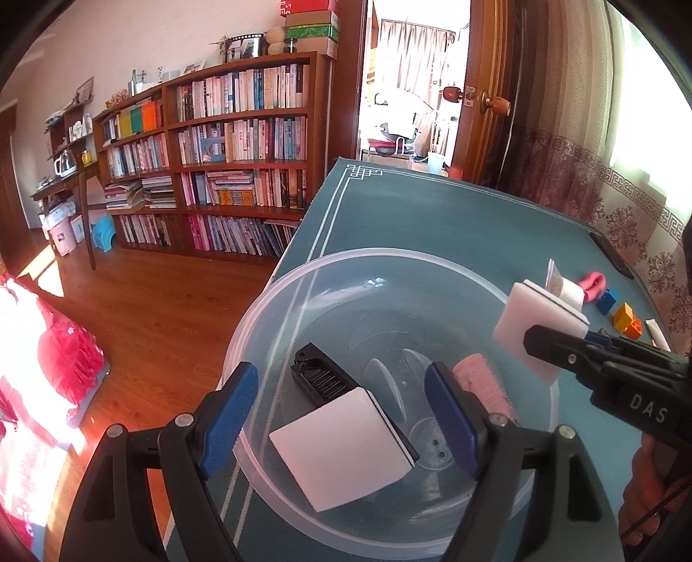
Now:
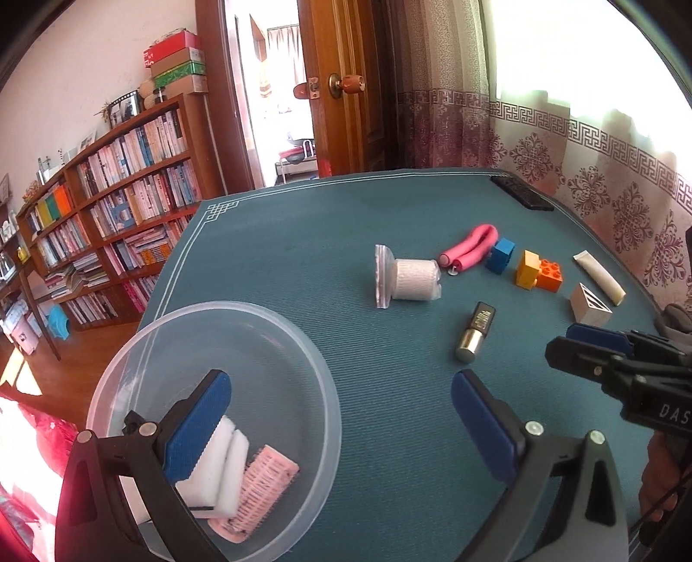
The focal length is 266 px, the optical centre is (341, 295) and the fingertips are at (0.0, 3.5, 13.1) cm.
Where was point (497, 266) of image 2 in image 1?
[604, 308]
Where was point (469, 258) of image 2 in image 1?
[590, 294]
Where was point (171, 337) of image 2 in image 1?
[344, 274]
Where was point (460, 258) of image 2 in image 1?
[586, 291]
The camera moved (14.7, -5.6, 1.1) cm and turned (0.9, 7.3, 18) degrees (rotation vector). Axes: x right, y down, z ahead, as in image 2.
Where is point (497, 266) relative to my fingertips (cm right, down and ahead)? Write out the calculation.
In image 1: (604, 308)
Lens distortion: too large to triangulate
Estimated depth ≈ 26.8 cm
Right of the camera ≈ 18.1 cm
Down from the camera ≈ -3.3 cm
From the fingertips = (right, down, depth) - fingertips = (18.1, -3.3, 26.8) - (0.0, 3.5, 13.1) = (18.1, -6.8, 13.7) cm
If I closed now, would that point be between the fingertips? no
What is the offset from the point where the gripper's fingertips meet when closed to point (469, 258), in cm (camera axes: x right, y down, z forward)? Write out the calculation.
In image 1: (590, 294)
Lens distortion: too large to triangulate
Estimated depth ≈ 27.2 cm
Right of the camera ≈ 14.3 cm
Down from the camera ≈ -4.1 cm
From the fingertips = (right, down, depth) - fingertips = (14.3, -4.1, 27.2) - (0.0, 3.5, 13.1) = (14.3, -7.6, 14.1) cm
If I closed now, would that point be between the fingertips? no
